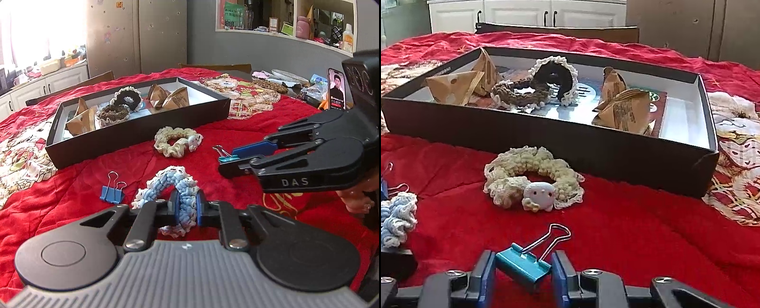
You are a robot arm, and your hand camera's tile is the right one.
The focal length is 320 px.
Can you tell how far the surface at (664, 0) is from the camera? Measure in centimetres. 127 cm
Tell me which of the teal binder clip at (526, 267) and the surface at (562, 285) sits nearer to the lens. the surface at (562, 285)
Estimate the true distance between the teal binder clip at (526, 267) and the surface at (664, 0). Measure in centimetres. 141 cm
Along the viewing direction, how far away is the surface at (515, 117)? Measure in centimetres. 25 cm
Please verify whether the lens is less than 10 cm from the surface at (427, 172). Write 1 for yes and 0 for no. 0
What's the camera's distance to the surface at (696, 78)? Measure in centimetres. 39 cm
